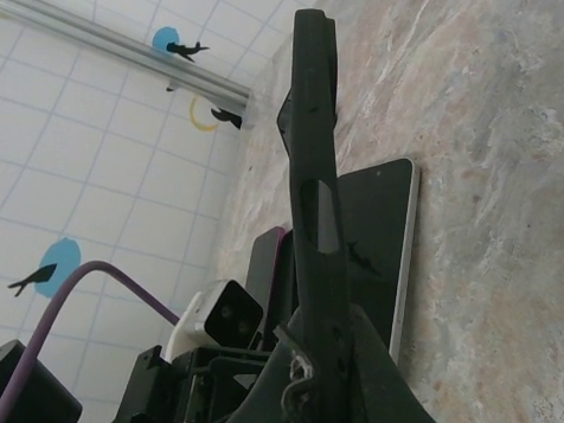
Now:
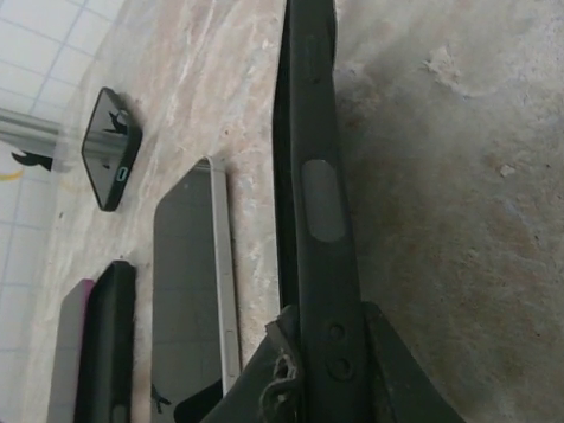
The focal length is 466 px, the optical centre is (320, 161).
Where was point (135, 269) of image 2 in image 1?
hidden
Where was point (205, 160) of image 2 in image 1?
[407, 160]
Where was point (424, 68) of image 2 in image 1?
out of view
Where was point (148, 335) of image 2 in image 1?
hidden
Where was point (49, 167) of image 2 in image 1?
[238, 125]
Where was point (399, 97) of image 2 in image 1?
out of view
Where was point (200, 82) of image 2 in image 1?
[398, 87]
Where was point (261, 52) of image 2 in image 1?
[460, 76]
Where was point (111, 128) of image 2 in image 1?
hidden
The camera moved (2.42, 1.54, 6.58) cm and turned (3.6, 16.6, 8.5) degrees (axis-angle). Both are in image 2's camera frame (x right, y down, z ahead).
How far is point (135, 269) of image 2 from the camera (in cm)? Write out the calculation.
Same point in image 1: hidden, so can't triangulate
Depth by eye ≈ 30.0 cm
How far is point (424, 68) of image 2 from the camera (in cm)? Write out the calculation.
Same point in image 1: out of view, so can't triangulate
Depth by eye ≈ 14.7 cm
